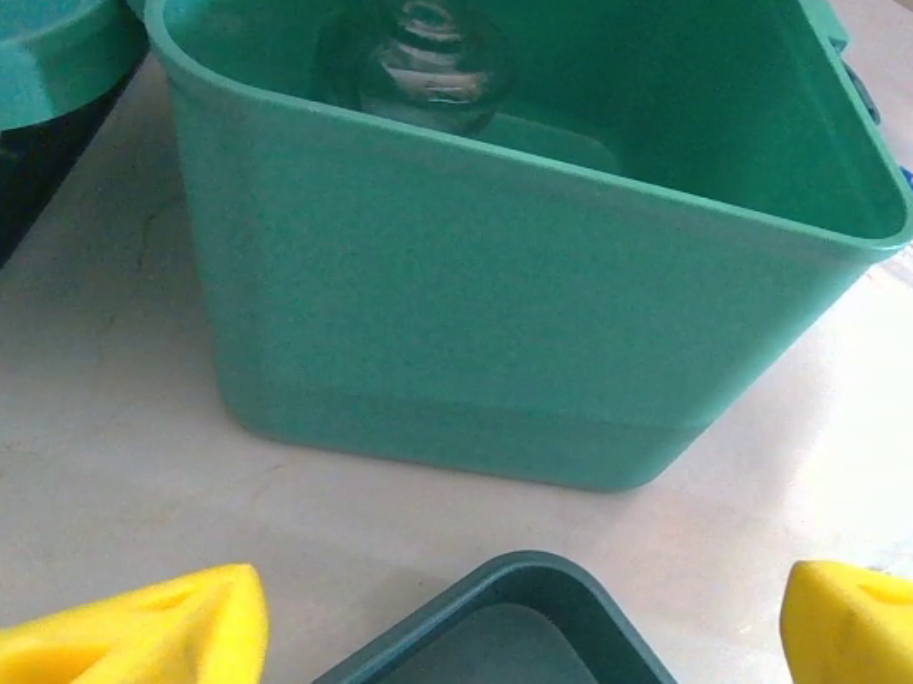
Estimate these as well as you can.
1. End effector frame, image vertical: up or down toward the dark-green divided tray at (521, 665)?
down
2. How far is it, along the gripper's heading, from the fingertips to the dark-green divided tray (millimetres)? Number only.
57
